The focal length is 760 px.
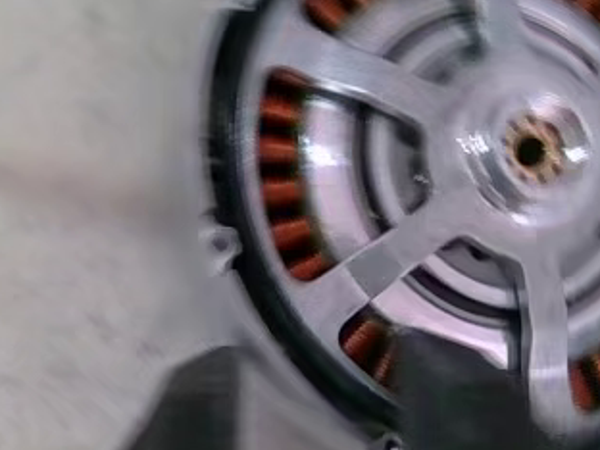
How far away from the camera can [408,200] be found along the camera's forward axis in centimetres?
11.4

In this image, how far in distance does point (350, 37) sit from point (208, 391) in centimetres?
5.7

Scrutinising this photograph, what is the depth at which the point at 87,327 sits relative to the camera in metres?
0.13

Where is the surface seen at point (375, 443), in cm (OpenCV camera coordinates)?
(1.1, 3.1, 10.7)

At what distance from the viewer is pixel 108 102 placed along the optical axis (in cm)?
14.3

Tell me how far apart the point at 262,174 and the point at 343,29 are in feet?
0.08

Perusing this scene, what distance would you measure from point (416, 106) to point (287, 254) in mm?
28

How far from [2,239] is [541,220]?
0.292 feet

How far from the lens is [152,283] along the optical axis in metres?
0.14

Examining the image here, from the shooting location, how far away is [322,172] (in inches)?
4.43

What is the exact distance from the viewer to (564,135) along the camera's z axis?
11.4 centimetres

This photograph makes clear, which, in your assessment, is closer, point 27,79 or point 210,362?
point 210,362

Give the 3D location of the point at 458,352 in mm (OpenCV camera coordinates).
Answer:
(20, 17, 98)

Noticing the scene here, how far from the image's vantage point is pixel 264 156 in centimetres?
11.2

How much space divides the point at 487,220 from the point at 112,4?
0.08 meters

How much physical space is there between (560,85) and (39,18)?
92mm

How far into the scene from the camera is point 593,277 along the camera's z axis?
0.11 meters

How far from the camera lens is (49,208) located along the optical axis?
135 millimetres

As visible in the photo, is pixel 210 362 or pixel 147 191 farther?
pixel 147 191

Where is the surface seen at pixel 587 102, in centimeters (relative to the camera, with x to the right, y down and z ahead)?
(4.2, -1.7, 11.6)
